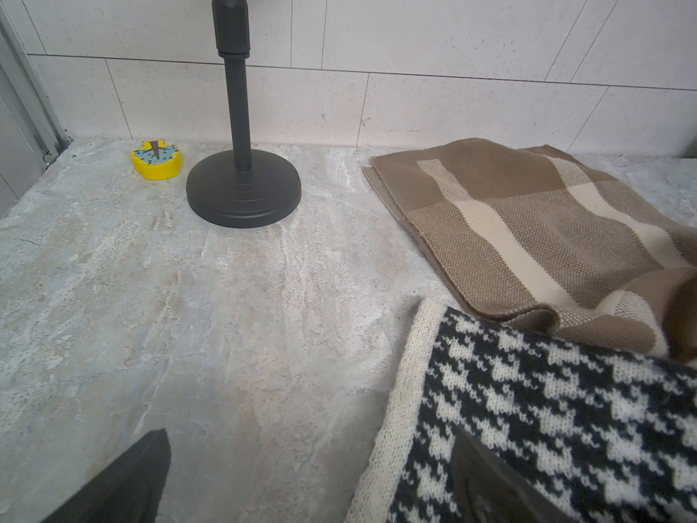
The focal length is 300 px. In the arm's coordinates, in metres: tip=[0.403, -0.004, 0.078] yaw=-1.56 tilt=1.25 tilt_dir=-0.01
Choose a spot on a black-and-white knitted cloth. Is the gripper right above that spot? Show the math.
Black-and-white knitted cloth: pixel (619, 430)
Where the gripper would land: (304, 483)
Error right in the image ≈ 0.169 m
Error up in the image ≈ 0.022 m
Image right, in the arm's axes = (cos(yaw), sin(yaw)) = (cos(-1.56), sin(-1.56)) = (0.011, -1.000)
Image up, in the arm's axes = (-sin(yaw), cos(yaw)) = (1.000, 0.011)
Move = error right × image right + error up × image up = 0.169 × (0.011, -1.000) + 0.022 × (1.000, 0.011) = (0.024, -0.169) m
Goal = tip + move = (0.403, -0.004) + (0.024, -0.169) = (0.427, -0.173) m
Distance to move = √(0.024² + (-0.169)²) = 0.171 m
Lined up (within 0.02 m)? 0.171 ≥ 0.02, so no
